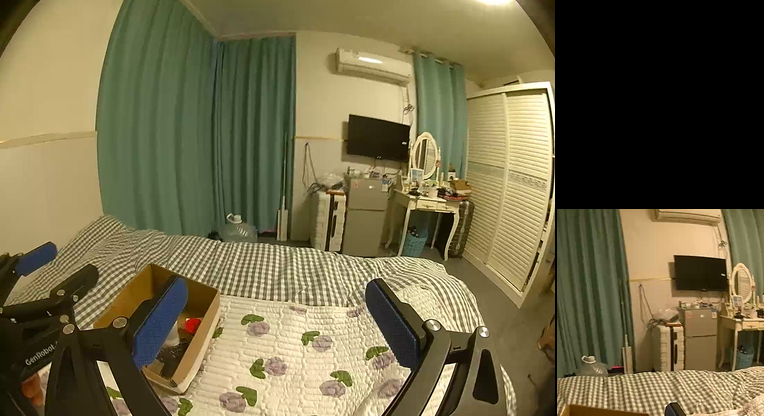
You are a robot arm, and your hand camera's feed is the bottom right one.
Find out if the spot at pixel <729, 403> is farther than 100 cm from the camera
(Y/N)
N.
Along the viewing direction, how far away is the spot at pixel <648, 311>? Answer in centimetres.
Approximately 238.0 cm.
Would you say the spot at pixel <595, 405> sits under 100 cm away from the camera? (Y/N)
Y.
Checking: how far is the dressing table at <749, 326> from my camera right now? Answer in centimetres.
Approximately 214.1 cm.
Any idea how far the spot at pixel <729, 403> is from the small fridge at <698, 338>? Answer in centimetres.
Approximately 158.2 cm.
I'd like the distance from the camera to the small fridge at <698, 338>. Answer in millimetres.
Approximately 2116 mm.
